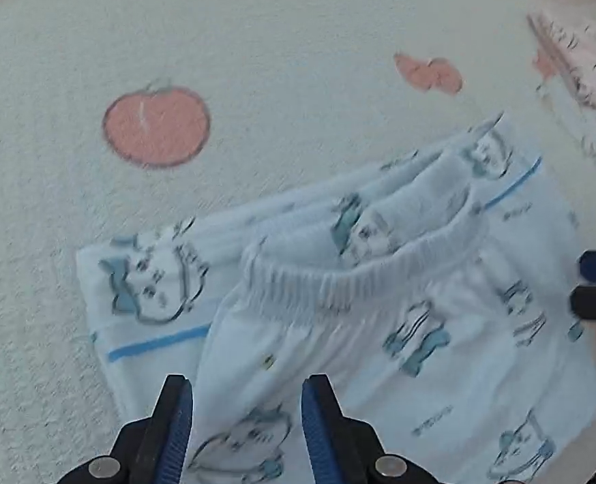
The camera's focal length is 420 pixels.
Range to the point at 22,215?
About 168 mm.
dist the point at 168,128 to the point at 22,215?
About 87 mm.
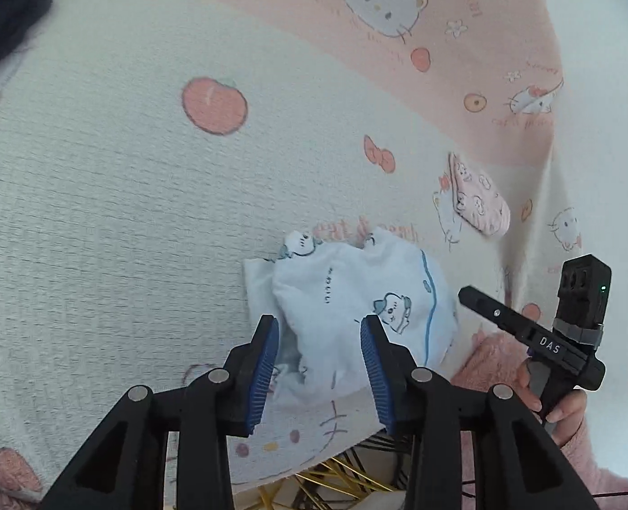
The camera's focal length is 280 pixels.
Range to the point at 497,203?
About 479 mm.
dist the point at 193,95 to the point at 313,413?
About 233 mm.
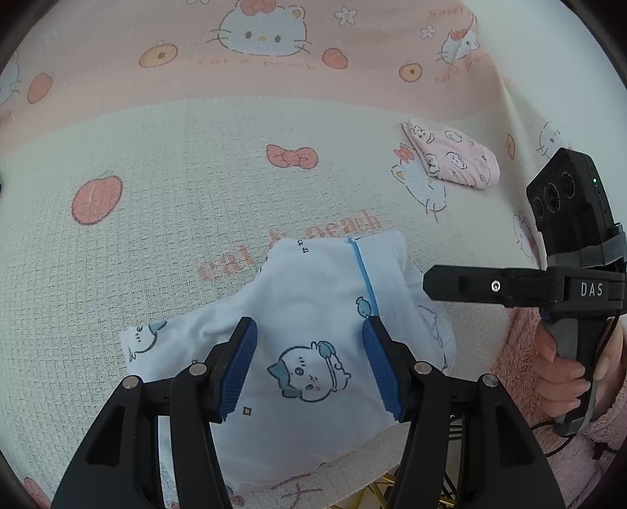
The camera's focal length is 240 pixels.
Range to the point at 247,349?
About 103 mm.
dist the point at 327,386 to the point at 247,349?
About 52 mm.
